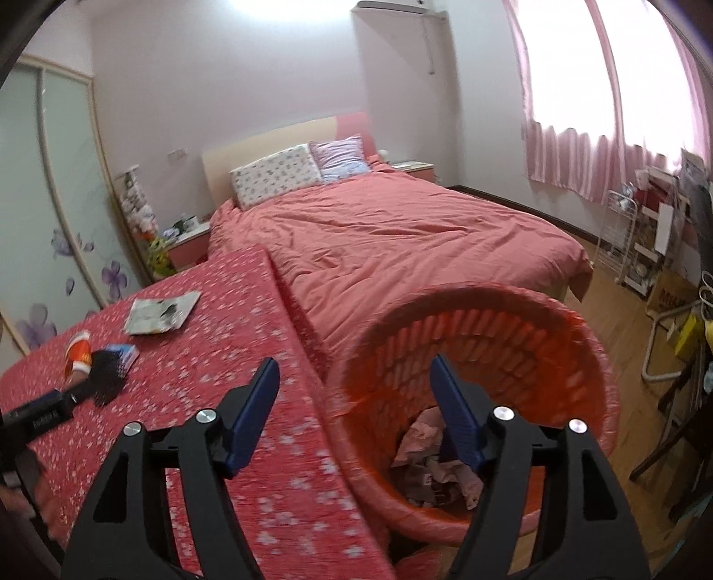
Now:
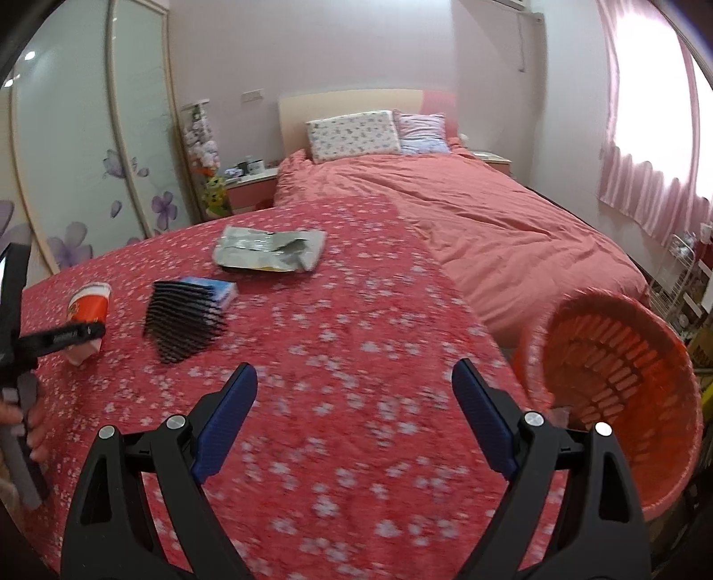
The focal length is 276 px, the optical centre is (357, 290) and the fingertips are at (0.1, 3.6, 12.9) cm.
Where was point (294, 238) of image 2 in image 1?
[170, 304]
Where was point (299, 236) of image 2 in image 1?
[174, 301]
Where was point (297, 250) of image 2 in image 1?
[172, 313]
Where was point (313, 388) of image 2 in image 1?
[169, 409]
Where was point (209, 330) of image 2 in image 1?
[121, 380]
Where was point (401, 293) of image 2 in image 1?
[236, 334]
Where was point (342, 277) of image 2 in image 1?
[202, 328]
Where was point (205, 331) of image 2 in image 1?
[119, 382]
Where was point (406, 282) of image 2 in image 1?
[243, 324]
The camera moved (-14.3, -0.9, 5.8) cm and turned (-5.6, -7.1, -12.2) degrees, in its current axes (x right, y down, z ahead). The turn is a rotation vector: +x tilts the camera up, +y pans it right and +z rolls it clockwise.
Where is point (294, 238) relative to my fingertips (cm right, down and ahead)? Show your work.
In image 1: (170, 304)
Lens distortion: too large to triangulate
Depth ≈ 28.9 cm
Right of the camera ≈ -6.8 cm
Down from the camera ≈ -5.5 cm
From the fingertips = (right, down, depth) − fingertips = (-6.8, -5.5, 28.9) − (0.1, 3.6, 12.9) = (-6.9, -9.1, 16.0) cm
Is that point where the fingertips would close? no
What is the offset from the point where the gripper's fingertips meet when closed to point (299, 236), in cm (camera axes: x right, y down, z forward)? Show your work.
In image 1: (174, 301)
Lens distortion: too large to triangulate
Depth ≈ 28.9 cm
Right of the camera ≈ -6.3 cm
Down from the camera ≈ -5.8 cm
From the fingertips = (right, down, depth) − fingertips = (-6.3, -5.8, 28.9) − (0.1, 3.6, 12.9) = (-6.4, -9.4, 16.0) cm
Is that point where the fingertips would close? no
